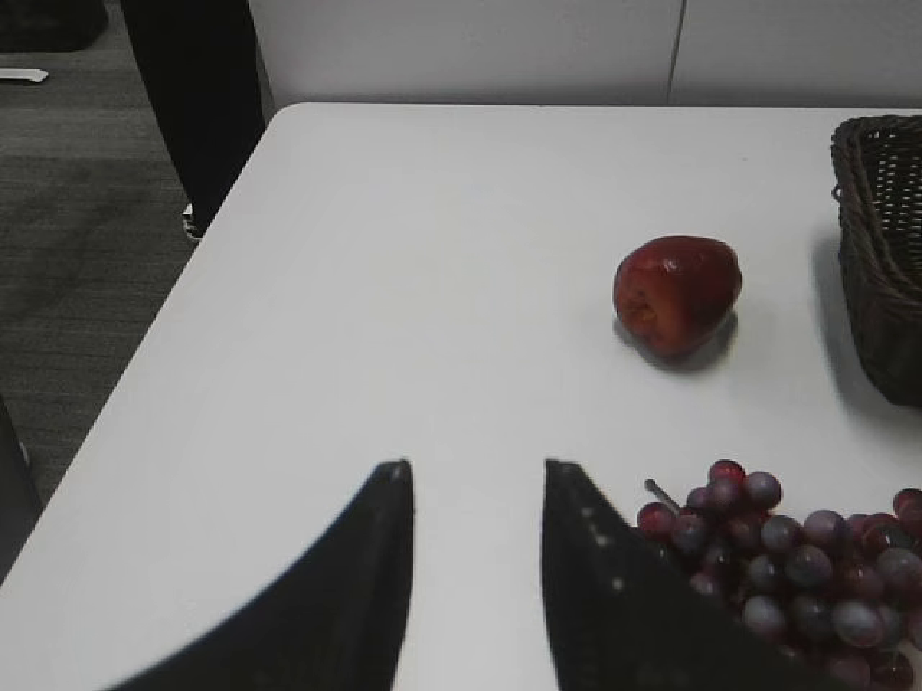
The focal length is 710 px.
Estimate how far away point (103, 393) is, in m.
1.366
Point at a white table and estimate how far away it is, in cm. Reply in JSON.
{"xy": [434, 288], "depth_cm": 49.6}
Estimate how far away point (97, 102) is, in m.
2.107
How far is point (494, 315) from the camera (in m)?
0.473
